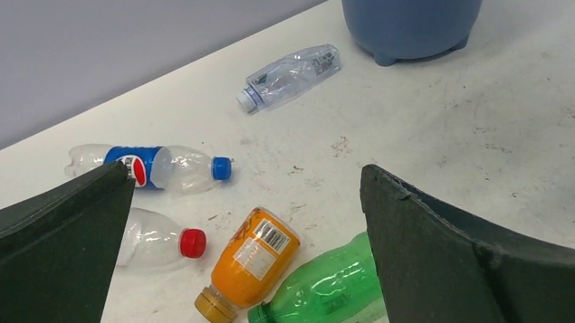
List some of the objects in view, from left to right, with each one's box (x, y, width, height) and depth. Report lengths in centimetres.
- clear plastic water bottle: [65, 144, 167, 49]; 51.8 cm
- clear plastic water bottle: [116, 207, 90, 62]; 44.4 cm
- clear plastic water bottle: [236, 44, 105, 69]; 61.8 cm

